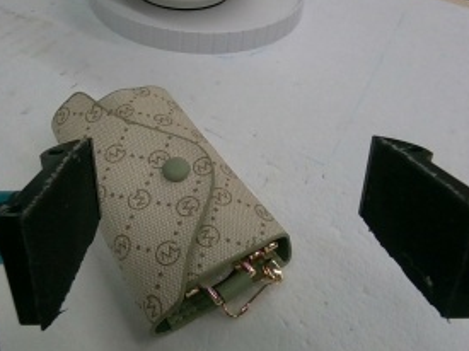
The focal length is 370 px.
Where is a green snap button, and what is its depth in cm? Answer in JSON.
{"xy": [178, 167], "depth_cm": 13.3}
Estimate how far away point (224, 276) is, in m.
0.13
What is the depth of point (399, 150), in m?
0.09
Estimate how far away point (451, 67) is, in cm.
25.7
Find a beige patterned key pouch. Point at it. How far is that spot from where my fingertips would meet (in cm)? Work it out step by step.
Where the fingertips would meet: pixel (230, 201), depth: about 11.2 cm
Beige patterned key pouch: pixel (196, 241), depth: about 12.4 cm
Ahead = object depth - fingertip depth = 12.4 - 11.2 = 1.2 cm
Right of the fingertips: about -1.0 cm
Down from the fingertips: about 1.4 cm
Total distance = sqrt(ahead^2 + right^2 + down^2) = sqrt(1.2^2 + (-1.0)^2 + 1.4^2) = 2.1 cm
